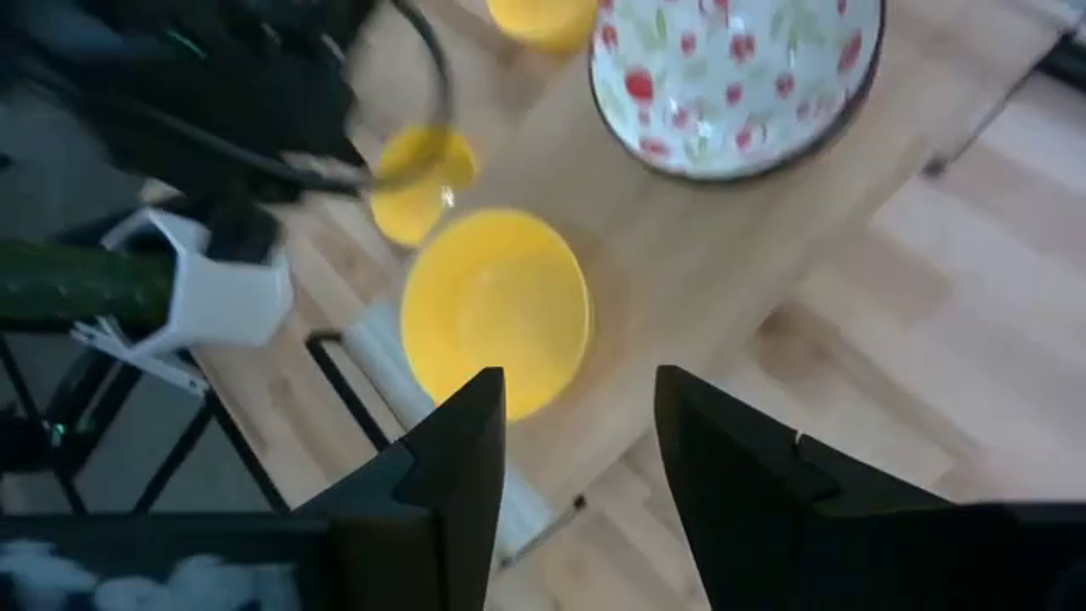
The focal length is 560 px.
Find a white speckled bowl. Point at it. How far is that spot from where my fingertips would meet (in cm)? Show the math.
Where the fingertips would meet: pixel (594, 397), depth ≈ 10.9 cm
White speckled bowl: pixel (730, 77), depth ≈ 27.4 cm
Forward = object depth - fingertip depth = 27.4 - 10.9 = 16.5 cm
Right of the fingertips ≈ 8.4 cm
Down from the fingertips ≈ -13.1 cm
Straight-line distance = √(forward² + right² + down²) = √(16.5² + 8.4² + (-13.1)²) = 22.7 cm
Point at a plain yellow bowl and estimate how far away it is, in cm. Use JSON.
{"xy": [496, 313], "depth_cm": 34.1}
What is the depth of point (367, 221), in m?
0.60
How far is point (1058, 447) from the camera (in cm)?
34.9
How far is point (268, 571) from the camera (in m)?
0.04
